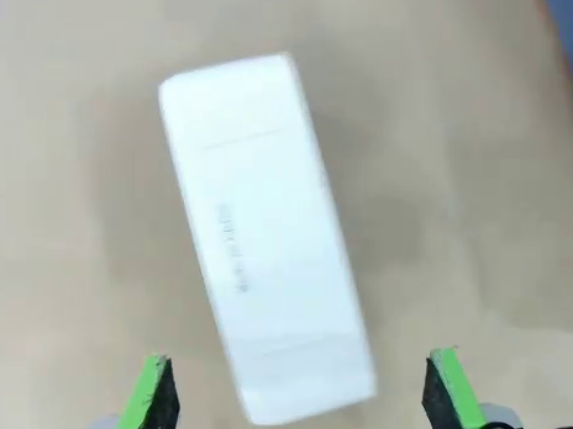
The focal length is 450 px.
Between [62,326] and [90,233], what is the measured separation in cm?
5.3

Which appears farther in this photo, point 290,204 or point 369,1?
point 369,1

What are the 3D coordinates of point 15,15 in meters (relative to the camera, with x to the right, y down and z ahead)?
(-0.162, -0.122, 0.216)

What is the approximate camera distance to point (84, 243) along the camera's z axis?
0.21 metres

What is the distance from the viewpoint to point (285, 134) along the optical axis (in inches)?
5.84

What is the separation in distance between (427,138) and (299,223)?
108mm

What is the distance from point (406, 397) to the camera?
217 millimetres

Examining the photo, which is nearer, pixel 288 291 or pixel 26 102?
pixel 288 291

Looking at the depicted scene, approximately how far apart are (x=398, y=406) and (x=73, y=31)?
0.889 ft

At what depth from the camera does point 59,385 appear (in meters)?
0.21

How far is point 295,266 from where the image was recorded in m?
0.15

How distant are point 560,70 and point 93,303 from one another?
0.29 m

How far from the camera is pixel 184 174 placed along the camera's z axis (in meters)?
0.15

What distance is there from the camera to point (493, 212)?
22.0cm

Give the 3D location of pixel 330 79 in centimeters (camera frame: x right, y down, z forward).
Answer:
(2.2, -6.9, 21.9)

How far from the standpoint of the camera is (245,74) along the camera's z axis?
0.492 ft

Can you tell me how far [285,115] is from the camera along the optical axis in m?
0.15

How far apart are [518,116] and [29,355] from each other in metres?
0.30

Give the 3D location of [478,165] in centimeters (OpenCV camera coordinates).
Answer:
(10.0, -2.7, 22.0)

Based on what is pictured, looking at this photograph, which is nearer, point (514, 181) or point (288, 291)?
point (288, 291)

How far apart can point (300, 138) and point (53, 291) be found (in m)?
0.16
